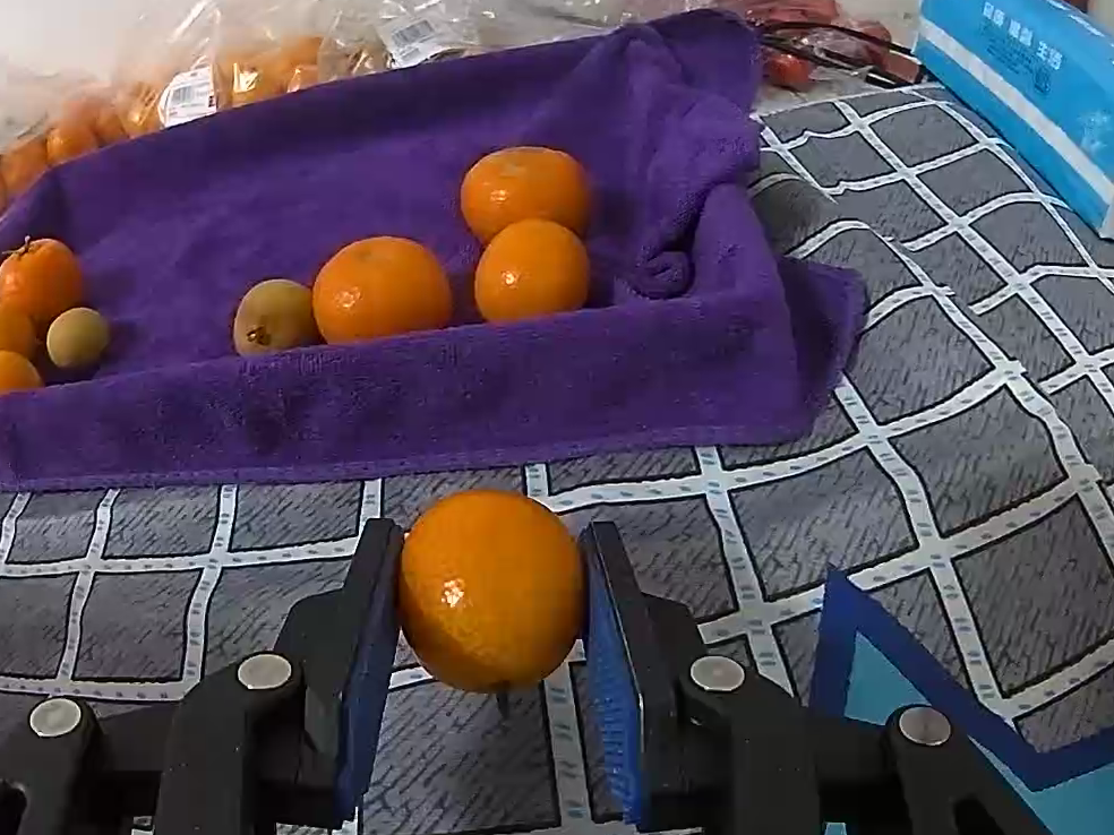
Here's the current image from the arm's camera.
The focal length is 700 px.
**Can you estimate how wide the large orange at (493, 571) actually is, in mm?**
To grasp the large orange at (493, 571), the gripper must open about 29 mm.

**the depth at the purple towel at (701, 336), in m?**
The purple towel at (701, 336) is at a depth of 0.152 m.

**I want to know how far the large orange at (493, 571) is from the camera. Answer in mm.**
Seen from the camera, the large orange at (493, 571) lies at a depth of 100 mm.

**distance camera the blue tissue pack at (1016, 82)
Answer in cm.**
The blue tissue pack at (1016, 82) appears at a camera distance of 20.9 cm.

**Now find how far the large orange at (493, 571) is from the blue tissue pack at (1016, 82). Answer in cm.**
The Euclidean distance from the blue tissue pack at (1016, 82) to the large orange at (493, 571) measures 28.2 cm.

